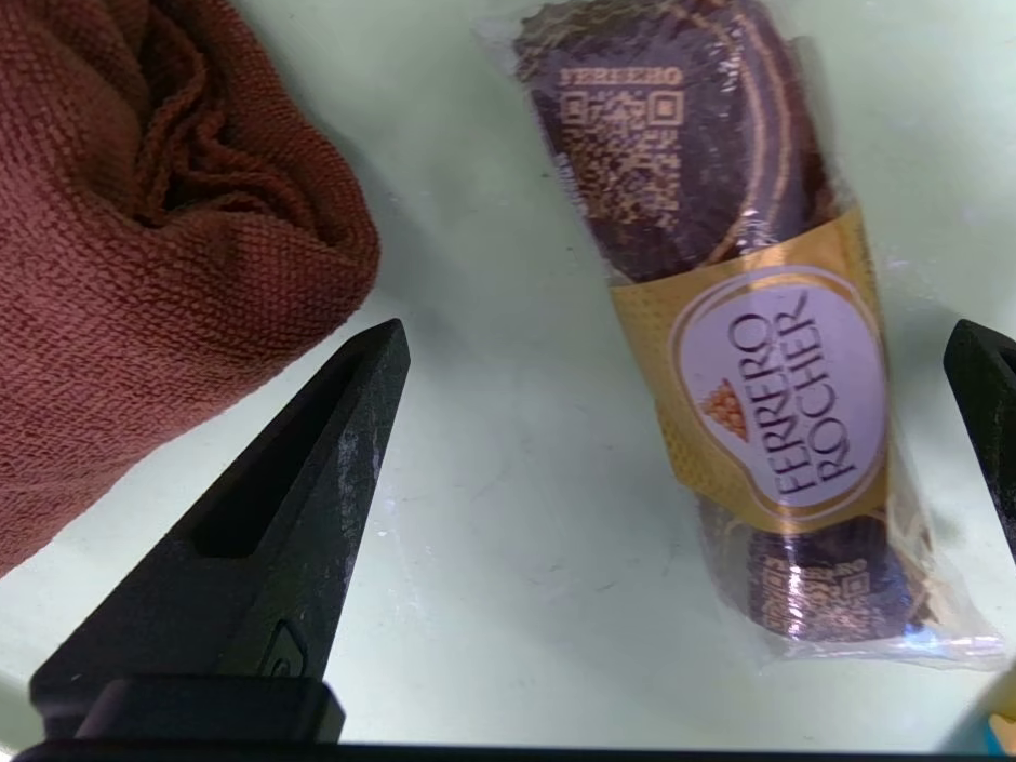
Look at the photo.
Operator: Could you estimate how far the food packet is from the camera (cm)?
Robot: approximately 9.0 cm
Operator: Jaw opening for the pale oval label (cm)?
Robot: approximately 2.7 cm
